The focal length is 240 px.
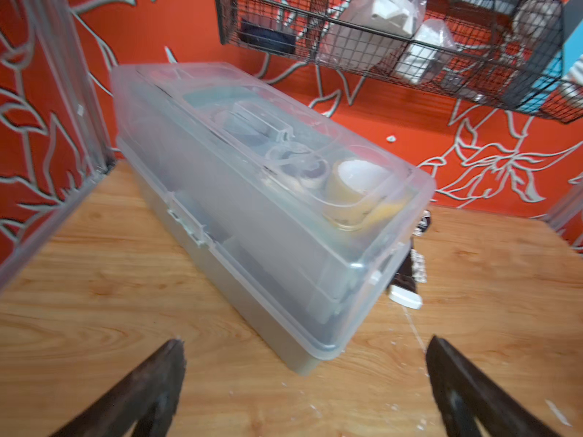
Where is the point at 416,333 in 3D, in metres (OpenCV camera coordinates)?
(0.192, 0.164, 0.371)

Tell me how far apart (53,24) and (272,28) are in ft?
1.164

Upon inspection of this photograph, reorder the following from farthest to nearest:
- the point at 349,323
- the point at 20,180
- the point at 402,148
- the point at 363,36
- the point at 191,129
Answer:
1. the point at 402,148
2. the point at 20,180
3. the point at 363,36
4. the point at 191,129
5. the point at 349,323

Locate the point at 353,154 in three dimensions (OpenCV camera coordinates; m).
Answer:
(0.071, -0.068, 0.272)

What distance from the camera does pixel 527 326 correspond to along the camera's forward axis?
412mm

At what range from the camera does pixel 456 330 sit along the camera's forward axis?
386 mm

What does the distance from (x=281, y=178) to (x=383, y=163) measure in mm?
125

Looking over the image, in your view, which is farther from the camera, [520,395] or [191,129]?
[520,395]

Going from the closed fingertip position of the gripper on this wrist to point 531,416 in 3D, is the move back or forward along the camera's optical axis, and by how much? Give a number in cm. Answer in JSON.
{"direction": "back", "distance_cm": 3.8}

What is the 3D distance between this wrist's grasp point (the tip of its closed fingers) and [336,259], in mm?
103

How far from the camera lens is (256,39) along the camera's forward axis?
30.1cm

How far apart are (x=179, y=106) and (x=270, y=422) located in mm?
334

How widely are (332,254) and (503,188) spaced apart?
657 mm

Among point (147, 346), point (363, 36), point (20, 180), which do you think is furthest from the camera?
point (20, 180)

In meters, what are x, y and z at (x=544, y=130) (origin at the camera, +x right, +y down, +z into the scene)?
(0.555, -0.181, 0.504)

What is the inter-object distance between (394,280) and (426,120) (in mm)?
319

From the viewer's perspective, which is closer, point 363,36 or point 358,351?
point 363,36

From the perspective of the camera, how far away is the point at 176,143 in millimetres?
283

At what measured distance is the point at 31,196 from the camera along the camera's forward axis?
41.7cm

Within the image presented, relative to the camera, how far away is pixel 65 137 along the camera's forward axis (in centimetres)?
44.7

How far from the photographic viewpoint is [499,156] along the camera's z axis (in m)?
0.543

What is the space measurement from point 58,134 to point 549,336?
0.904 m

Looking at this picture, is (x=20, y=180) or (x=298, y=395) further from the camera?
(x=20, y=180)

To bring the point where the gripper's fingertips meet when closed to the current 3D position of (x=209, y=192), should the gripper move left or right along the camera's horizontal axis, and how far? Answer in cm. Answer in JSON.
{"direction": "left", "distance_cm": 9.6}

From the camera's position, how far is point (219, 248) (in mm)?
278

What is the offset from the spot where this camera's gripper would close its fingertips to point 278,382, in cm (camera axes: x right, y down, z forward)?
(-1.9, 13.6, 20.2)

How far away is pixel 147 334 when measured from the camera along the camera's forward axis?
1.027 feet
